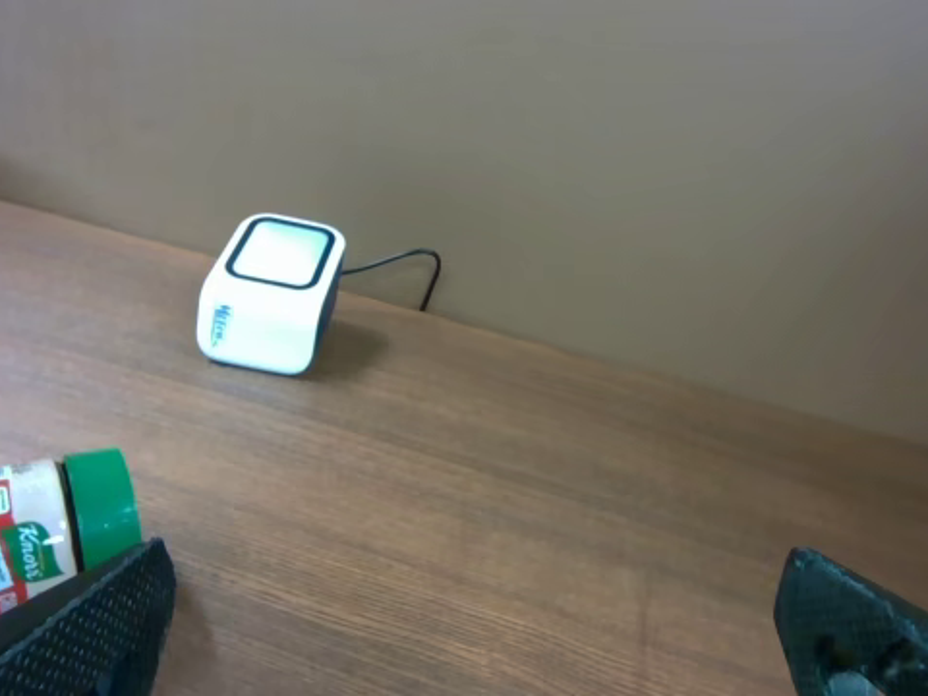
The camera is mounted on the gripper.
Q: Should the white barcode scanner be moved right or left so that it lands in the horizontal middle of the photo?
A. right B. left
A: A
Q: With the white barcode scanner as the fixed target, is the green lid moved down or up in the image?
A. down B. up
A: B
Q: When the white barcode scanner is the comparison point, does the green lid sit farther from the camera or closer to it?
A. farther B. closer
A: B
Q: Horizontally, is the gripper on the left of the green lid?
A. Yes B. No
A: B
